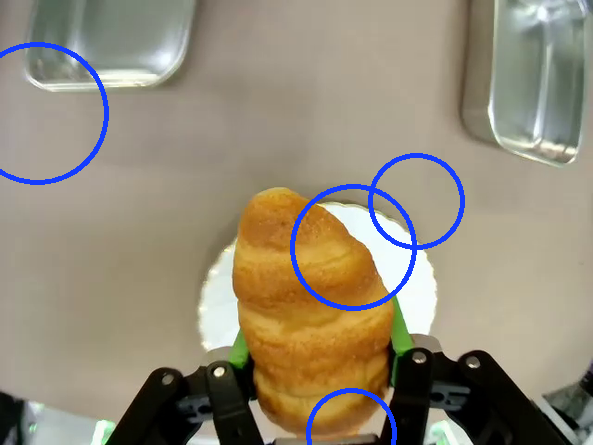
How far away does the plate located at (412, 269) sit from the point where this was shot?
29.4 centimeters
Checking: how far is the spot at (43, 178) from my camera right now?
23.6 centimeters
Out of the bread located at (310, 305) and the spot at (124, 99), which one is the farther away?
the spot at (124, 99)
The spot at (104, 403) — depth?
32.4 centimeters
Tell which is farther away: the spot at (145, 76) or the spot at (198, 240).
the spot at (198, 240)
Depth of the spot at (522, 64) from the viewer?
25.2 centimeters
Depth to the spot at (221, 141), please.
25.0 centimeters
